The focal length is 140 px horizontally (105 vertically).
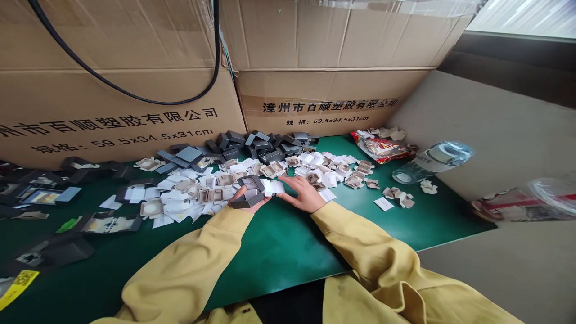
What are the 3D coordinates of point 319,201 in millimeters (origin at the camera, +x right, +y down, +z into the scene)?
(72, 118, 331)

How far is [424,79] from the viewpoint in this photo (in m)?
0.45

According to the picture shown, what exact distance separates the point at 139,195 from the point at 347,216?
20.66 inches

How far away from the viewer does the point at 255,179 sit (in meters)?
0.31

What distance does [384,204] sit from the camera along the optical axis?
1.333ft

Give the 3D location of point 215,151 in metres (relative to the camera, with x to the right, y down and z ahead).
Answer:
(-0.235, -0.048, 0.465)

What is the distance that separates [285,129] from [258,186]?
1.042 feet

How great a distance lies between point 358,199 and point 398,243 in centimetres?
15.8

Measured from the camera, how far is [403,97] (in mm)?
504

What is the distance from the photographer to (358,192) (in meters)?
0.44

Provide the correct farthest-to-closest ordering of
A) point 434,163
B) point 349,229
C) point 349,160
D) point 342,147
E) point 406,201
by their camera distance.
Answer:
point 342,147 > point 349,160 > point 406,201 > point 434,163 > point 349,229

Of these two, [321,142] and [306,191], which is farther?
[321,142]

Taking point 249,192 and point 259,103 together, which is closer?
point 249,192

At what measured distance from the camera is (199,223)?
35.1cm

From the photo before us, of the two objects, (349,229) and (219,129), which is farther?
(219,129)

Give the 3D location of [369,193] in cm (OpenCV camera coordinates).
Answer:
(24.8, 12.4, 43.6)

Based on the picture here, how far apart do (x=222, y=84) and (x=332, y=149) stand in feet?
1.64

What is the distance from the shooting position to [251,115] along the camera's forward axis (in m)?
0.45

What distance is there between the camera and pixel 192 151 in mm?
420

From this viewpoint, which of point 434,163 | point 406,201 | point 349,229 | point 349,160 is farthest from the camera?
point 349,160

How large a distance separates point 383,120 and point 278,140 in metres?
0.47

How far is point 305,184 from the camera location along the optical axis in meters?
0.34

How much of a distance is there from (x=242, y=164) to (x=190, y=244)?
27.4 centimetres
